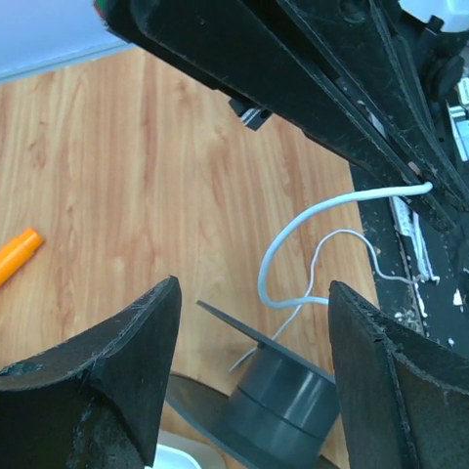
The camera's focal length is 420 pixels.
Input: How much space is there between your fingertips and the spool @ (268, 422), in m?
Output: 0.174 m
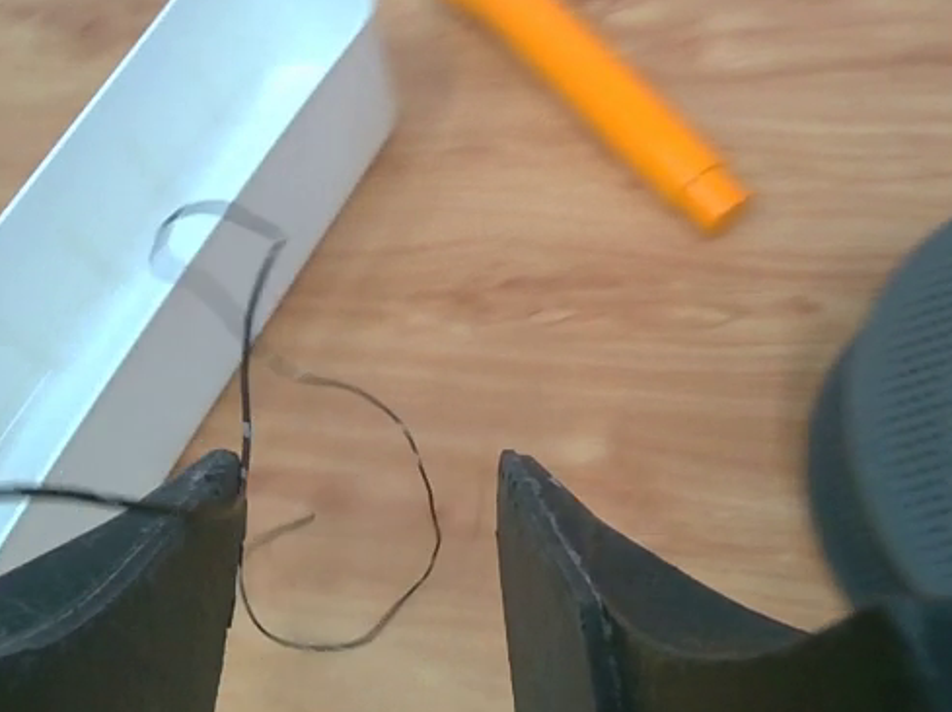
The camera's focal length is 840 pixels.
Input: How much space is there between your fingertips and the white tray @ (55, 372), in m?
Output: 0.318 m
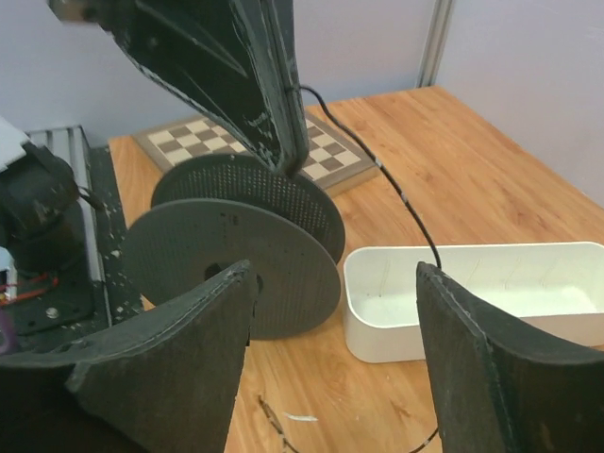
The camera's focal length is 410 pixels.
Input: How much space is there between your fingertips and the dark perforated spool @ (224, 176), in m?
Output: 0.248 m
